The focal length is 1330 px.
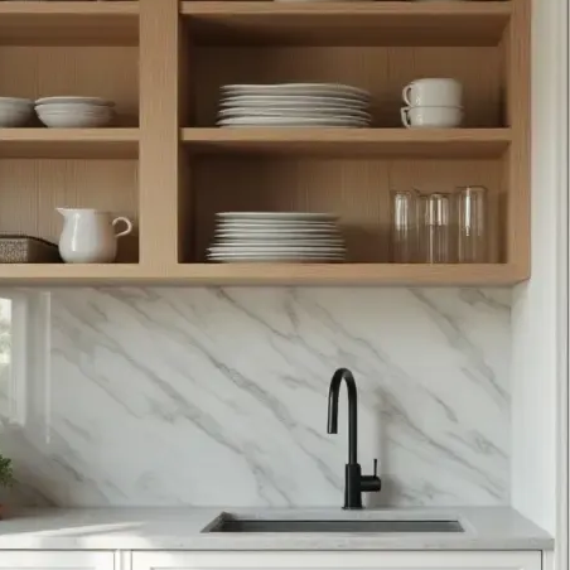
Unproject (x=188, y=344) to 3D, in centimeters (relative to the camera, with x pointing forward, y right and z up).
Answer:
(348, -25, -16)

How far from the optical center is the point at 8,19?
323cm

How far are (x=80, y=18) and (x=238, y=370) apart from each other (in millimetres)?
959

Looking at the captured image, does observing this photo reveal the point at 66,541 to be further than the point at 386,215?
No

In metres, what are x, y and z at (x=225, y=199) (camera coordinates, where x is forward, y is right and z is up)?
(3.47, -0.15, 0.22)

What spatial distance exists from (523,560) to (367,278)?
751 millimetres

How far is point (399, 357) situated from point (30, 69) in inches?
47.5

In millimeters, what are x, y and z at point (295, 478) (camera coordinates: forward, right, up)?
(3446, 28, -505)

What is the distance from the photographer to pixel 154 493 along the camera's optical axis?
345cm

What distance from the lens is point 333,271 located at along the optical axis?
3119 millimetres

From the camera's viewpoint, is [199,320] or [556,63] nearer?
[556,63]

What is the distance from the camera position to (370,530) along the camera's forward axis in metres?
3.31

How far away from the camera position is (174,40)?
124 inches

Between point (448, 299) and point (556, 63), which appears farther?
point (448, 299)

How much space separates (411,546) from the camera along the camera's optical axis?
2.79 meters

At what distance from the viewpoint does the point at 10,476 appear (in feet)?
11.0

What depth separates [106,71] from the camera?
3.50m

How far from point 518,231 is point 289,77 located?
778 mm

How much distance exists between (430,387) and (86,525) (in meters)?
0.97

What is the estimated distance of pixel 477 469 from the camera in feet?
11.2

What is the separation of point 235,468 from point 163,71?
40.6 inches
